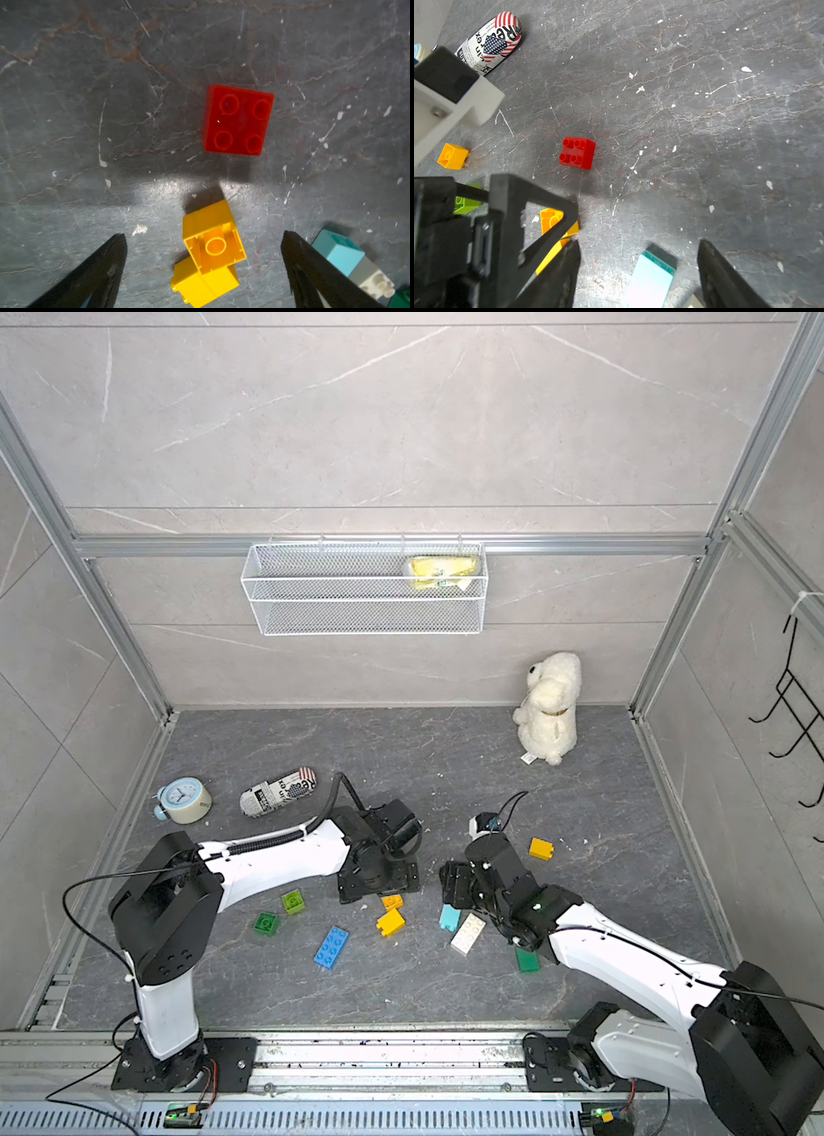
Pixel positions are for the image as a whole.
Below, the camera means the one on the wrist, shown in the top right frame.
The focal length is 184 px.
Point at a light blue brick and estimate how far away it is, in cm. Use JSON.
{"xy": [650, 281], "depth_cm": 15.5}
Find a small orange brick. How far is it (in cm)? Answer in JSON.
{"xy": [453, 155], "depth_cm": 28.7}
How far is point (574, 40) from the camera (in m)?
0.284
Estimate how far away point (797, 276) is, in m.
0.135
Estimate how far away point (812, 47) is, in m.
0.168
